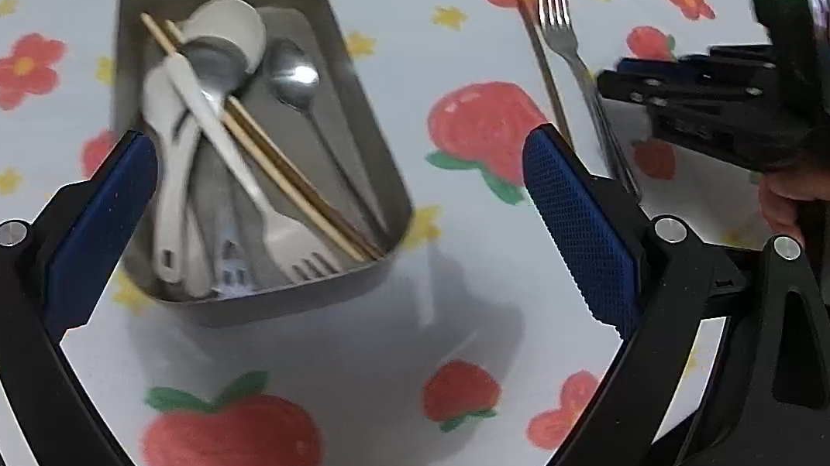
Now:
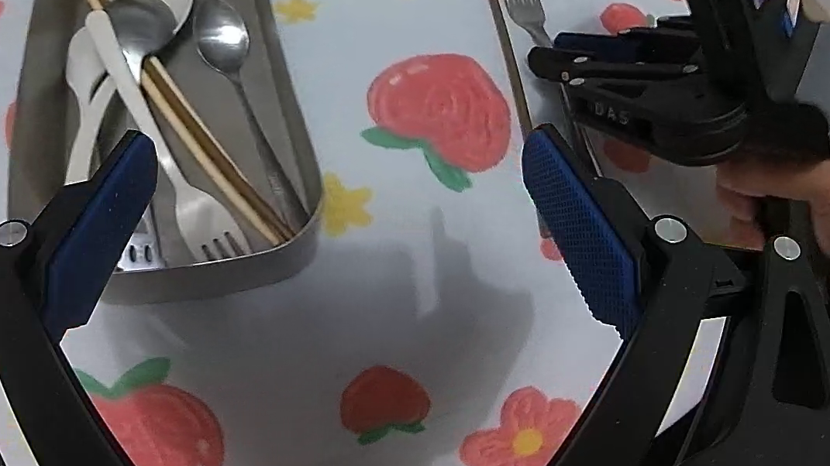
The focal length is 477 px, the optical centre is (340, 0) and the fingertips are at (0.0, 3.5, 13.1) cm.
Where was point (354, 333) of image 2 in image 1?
[432, 336]
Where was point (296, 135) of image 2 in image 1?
[373, 164]
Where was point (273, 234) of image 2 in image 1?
[360, 254]
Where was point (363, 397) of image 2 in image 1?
[442, 390]
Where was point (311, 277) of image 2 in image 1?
[391, 289]
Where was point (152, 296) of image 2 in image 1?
[245, 316]
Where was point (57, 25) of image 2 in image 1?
[130, 66]
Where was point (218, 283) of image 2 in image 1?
[308, 301]
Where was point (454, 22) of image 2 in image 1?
[498, 52]
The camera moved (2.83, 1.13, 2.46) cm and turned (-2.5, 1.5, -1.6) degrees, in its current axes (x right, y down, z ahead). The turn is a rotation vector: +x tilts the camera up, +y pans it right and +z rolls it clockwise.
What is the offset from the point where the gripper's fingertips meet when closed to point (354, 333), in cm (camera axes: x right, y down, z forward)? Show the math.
In image 1: (432, 336)
Lens distortion: too large to triangulate
Depth ≈ 16.3 cm
Right of the camera ≈ 0.6 cm
Down from the camera ≈ 13.8 cm
Offset = (right, down, depth) − fingertips = (0.6, 13.8, 16.3) − (0.0, 3.5, 13.1) = (0.6, 10.3, 3.2) cm
Between the fingers? no
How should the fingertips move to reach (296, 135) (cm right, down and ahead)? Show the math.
In image 1: (373, 164)
Lens distortion: small
With the camera's turn undone = (373, 164) rotated by (2.5, -1.5, 1.6) degrees = (356, 142)
Shift in x = 356 − 296 = 60 px
Pixels from centre = 356 − 340 = 16 px
Depth = (focal length × move right − pixels from centre × move ahead) / shift = (477 × 2.83 − 16 × 2.46) / 60 = (1349.91 − 39.36) / 60 = 1310.55 / 60 = 21.8 cm
Right of the camera ≈ -2.1 cm
Down from the camera ≈ 6.3 cm
Offset = (right, down, depth) − fingertips = (-2.1, 6.3, 21.8) − (0.0, 3.5, 13.1) = (-2.1, 2.8, 8.7) cm
Between the fingers? no
